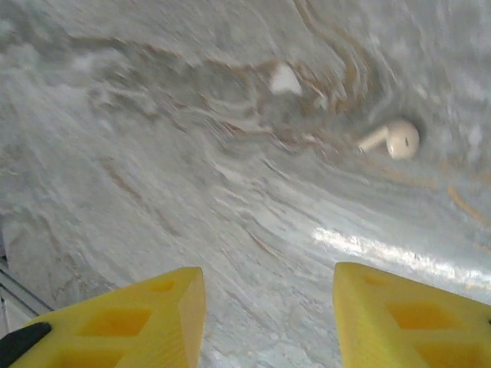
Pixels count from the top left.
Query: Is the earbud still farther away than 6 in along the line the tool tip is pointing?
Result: No.
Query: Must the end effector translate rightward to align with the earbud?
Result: Yes.
